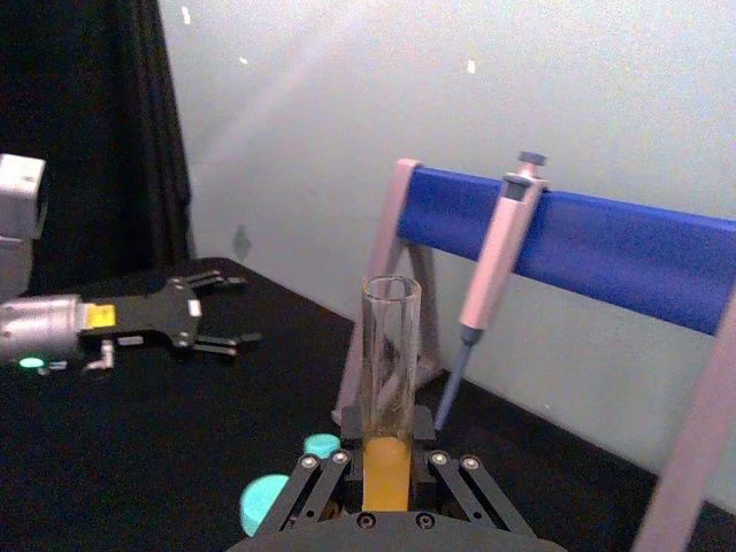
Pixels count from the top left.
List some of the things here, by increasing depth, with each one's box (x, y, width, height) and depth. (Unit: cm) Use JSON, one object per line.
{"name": "teal round cap", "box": [240, 474, 49, 63], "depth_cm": 24.3}
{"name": "teal round cap", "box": [304, 434, 36, 25], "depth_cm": 27.8}

